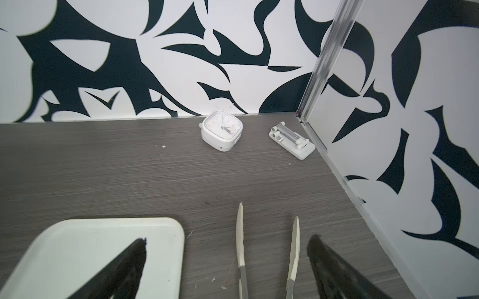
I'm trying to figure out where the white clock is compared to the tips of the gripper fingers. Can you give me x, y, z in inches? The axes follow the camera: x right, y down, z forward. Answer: (-0.6, -4.1, 12.4)
